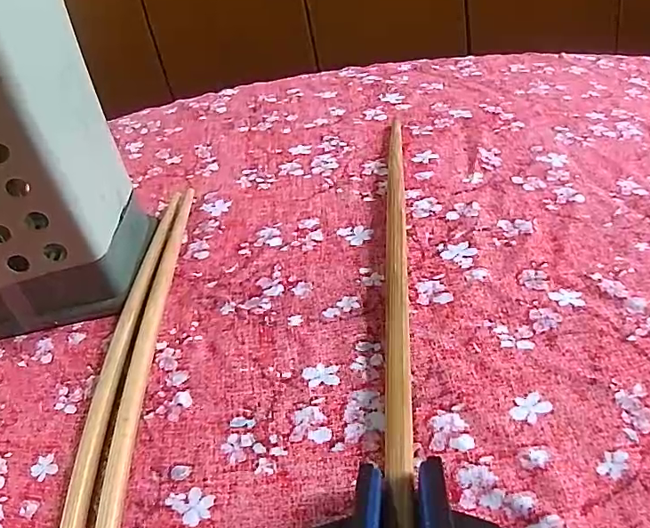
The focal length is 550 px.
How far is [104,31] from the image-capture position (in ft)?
4.105

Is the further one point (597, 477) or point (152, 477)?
point (152, 477)

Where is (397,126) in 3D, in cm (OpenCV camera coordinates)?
(3.4, -6.8, 26.2)

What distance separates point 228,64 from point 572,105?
4.034 ft

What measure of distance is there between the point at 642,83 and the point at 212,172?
0.824 ft

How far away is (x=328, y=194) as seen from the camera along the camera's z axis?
0.231 meters

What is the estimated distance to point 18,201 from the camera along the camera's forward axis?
169 millimetres

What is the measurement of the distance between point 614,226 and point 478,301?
68 mm

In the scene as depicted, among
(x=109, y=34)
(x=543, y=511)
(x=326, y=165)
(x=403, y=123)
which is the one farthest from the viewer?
(x=109, y=34)

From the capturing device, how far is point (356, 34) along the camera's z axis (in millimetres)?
1307

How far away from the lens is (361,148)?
25.5 centimetres

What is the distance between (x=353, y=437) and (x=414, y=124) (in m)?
0.174

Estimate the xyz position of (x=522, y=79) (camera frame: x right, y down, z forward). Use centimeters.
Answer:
(11.0, -11.0, 29.2)

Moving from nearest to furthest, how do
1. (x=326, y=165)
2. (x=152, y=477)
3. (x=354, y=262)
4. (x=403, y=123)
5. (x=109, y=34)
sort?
(x=152, y=477), (x=354, y=262), (x=326, y=165), (x=403, y=123), (x=109, y=34)

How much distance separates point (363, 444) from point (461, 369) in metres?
0.036

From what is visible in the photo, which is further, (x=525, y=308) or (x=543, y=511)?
(x=525, y=308)

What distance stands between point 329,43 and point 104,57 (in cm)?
58.6

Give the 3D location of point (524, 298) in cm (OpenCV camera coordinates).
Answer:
(6.3, 1.0, 16.8)

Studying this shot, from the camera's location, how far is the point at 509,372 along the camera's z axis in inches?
5.75

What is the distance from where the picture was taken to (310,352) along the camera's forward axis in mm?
167

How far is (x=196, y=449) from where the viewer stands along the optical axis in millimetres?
148

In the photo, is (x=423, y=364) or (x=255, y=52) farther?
(x=255, y=52)

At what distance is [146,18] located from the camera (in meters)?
1.243
